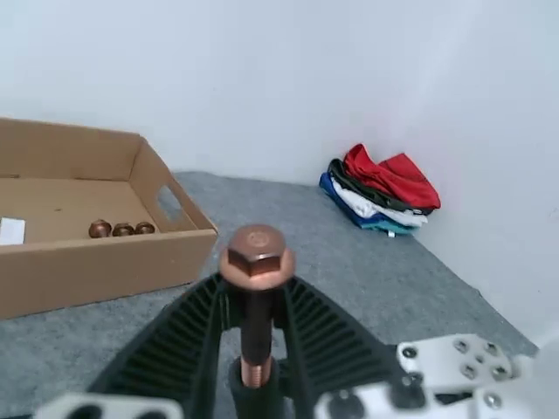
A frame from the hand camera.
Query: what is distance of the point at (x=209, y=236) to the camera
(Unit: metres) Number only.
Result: 0.361
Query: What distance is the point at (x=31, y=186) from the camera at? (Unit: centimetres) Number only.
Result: 41.1
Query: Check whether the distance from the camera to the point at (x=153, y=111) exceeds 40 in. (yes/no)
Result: No.
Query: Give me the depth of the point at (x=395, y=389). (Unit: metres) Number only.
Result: 0.075
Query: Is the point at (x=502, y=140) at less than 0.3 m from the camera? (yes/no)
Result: No.
